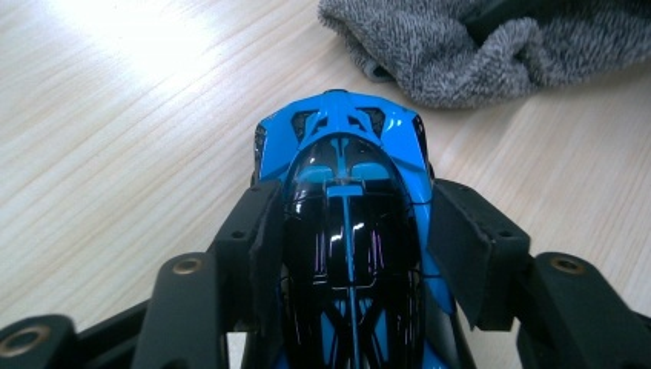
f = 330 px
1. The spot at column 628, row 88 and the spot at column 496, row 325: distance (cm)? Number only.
17.4
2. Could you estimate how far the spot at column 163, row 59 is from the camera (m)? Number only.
0.189
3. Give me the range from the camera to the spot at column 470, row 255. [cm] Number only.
7.2
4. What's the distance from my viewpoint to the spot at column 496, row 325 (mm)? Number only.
70
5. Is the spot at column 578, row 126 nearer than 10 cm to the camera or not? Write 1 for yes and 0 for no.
0
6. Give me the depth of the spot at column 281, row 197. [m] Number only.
0.093
